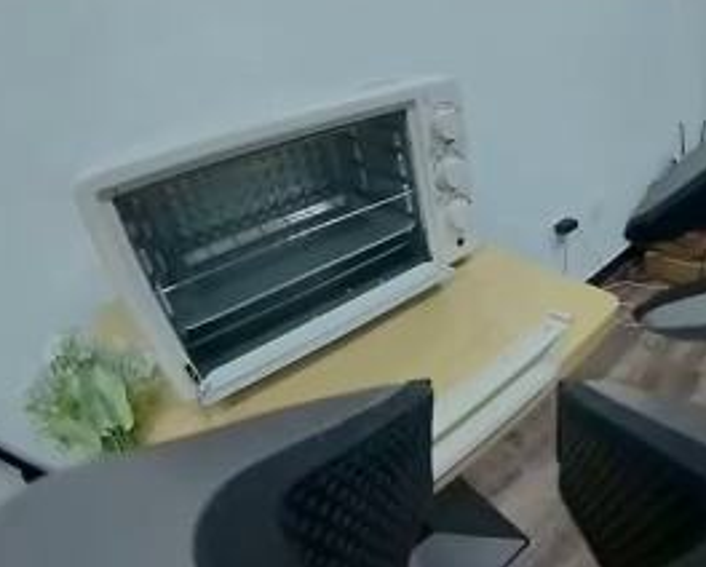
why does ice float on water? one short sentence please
ice floats because it's less dense than liquid water.
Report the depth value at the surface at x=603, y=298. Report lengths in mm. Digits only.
435
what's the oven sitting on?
the oven is sitting on a yellowish table.
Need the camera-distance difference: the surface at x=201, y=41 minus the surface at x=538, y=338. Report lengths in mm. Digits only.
310
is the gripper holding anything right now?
no, its fingers are apart and it doesn't look like it's holding anything.
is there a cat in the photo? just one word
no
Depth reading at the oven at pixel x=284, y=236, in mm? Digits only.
653
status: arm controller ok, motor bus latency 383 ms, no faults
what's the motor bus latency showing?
383 ms
